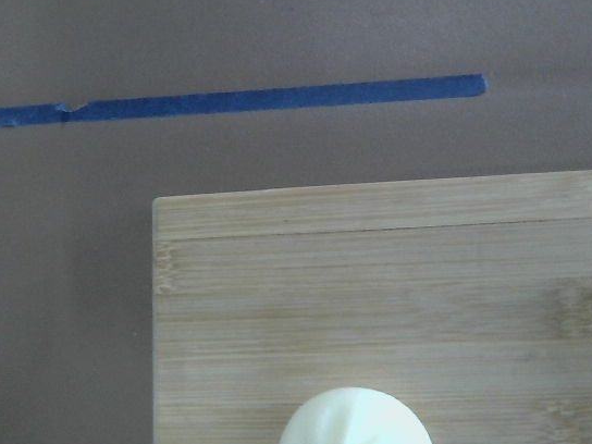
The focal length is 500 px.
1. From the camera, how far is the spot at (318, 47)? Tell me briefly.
Seen from the camera, the spot at (318, 47) lies at a depth of 236 millimeters.
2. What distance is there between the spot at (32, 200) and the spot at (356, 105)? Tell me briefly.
The spot at (32, 200) and the spot at (356, 105) sit about 162 millimeters from each other.
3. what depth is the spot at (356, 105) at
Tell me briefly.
From the lens, the spot at (356, 105) is about 231 millimeters away.
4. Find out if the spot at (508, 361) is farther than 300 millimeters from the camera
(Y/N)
N.
